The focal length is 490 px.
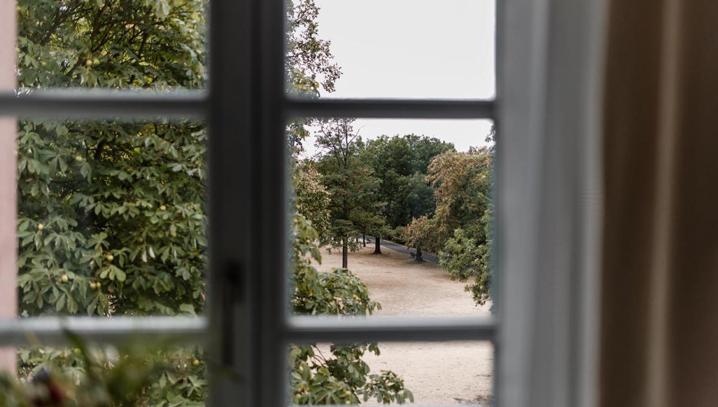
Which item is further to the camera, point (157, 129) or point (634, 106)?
point (157, 129)

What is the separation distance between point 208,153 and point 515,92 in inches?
26.2

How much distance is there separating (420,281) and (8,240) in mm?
963

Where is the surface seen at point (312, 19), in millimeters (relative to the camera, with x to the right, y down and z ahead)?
(-109, -434, 1151)

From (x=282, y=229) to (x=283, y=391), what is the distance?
0.35 meters

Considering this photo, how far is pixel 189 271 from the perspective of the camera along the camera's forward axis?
1138 millimetres

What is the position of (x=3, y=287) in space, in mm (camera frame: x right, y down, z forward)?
(-808, 191, 1108)

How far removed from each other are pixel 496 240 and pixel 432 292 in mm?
199

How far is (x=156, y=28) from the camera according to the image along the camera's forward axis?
115cm

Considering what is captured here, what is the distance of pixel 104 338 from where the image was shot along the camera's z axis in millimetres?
1028

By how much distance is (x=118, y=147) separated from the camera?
3.70 feet

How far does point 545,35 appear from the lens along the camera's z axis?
35.9 inches

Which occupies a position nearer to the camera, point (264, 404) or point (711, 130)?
point (711, 130)

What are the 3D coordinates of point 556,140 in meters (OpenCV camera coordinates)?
(0.37, -0.12, 0.90)

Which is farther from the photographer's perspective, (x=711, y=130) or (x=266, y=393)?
(x=266, y=393)

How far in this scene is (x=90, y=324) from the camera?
3.45 ft

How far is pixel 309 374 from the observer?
44.8 inches

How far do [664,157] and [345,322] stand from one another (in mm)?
708

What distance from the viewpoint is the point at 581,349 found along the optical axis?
0.88 meters

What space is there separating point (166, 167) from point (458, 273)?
735 mm

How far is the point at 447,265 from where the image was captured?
1182 millimetres
